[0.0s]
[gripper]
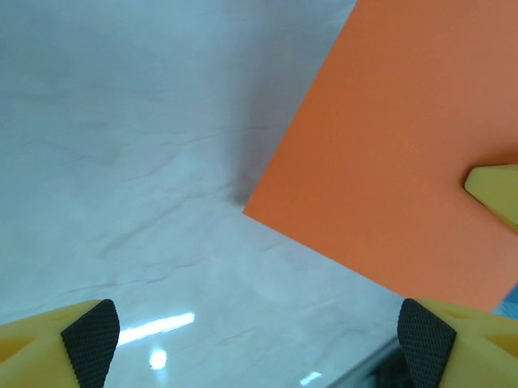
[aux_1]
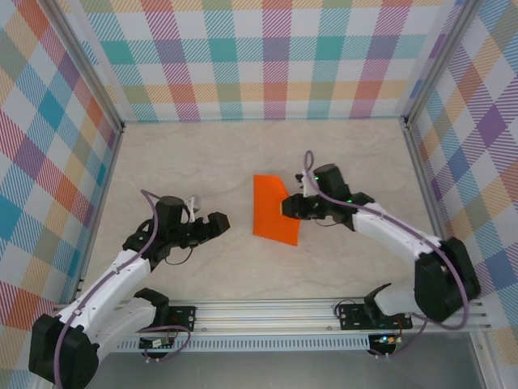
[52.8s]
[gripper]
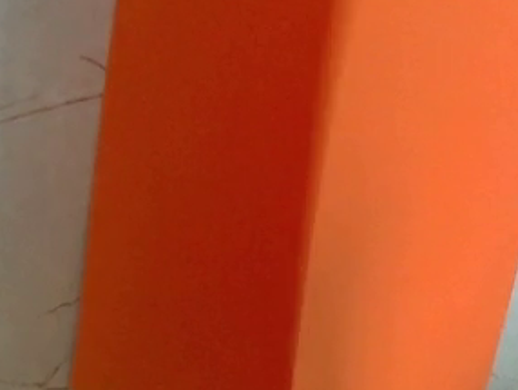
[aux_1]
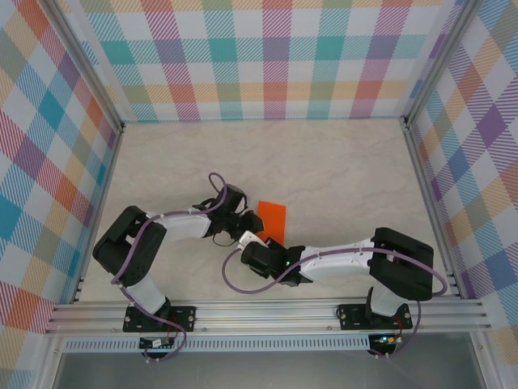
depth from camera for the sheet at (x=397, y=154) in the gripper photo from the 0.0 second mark 0.191 m
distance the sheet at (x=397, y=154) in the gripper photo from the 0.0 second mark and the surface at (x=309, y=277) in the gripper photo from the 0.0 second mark 0.158 m
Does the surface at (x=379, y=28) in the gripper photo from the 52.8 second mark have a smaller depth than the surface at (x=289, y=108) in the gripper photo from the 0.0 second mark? Yes
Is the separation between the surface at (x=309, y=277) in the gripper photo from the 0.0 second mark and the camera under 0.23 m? No
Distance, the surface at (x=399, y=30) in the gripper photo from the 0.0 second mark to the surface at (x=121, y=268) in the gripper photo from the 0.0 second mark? 0.204 m
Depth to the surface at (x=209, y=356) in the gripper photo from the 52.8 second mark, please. 0.087 m
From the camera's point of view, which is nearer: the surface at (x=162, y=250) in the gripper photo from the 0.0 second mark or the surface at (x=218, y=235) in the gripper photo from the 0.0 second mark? The surface at (x=162, y=250) in the gripper photo from the 0.0 second mark
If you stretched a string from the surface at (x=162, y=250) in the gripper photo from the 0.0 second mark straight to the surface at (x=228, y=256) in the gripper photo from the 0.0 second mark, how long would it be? 0.053 m
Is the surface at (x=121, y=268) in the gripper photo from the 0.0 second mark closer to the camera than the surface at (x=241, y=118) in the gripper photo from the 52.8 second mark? No
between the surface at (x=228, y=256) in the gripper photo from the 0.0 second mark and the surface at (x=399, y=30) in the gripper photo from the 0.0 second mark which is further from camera The surface at (x=228, y=256) in the gripper photo from the 0.0 second mark
